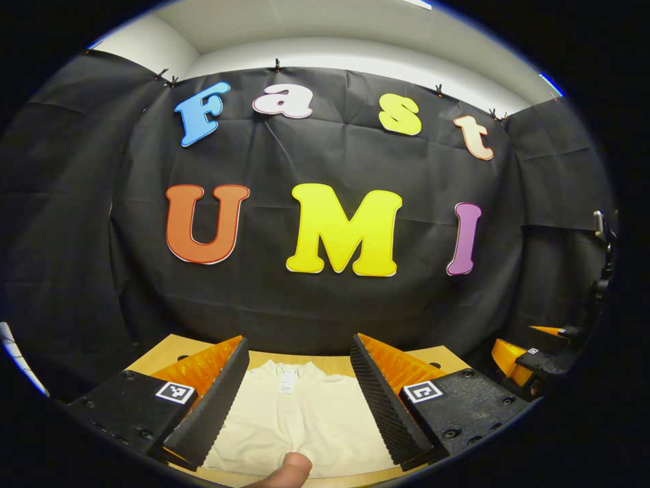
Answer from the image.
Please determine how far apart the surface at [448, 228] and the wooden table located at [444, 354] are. Roughly 20.2 inches.
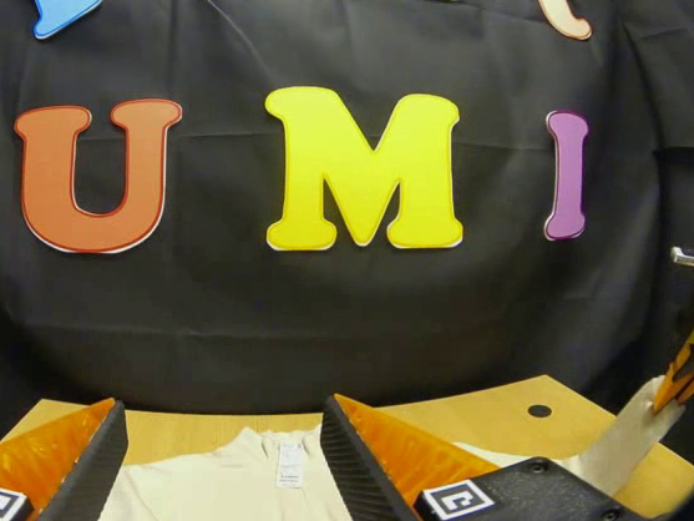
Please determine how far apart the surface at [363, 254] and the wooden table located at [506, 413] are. Roughly 17.6 inches.
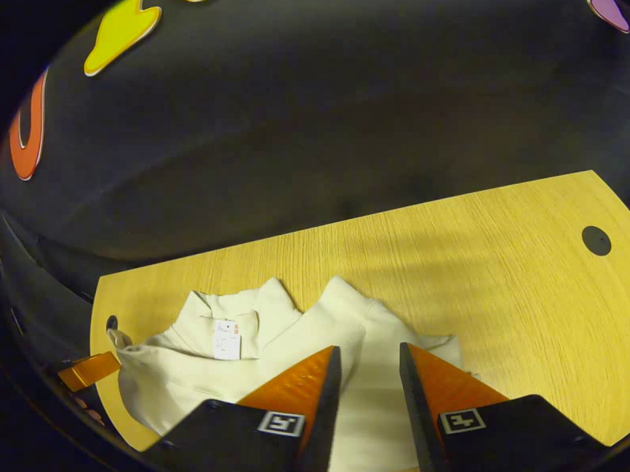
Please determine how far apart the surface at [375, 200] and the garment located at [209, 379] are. Roughly 14.3 inches.
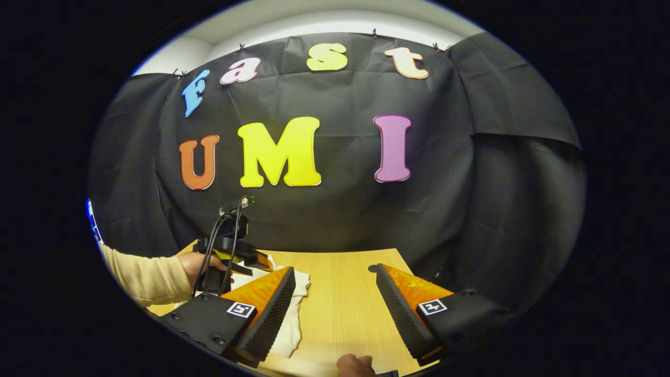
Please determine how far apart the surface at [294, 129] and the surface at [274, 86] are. Roughly 11.4 inches.
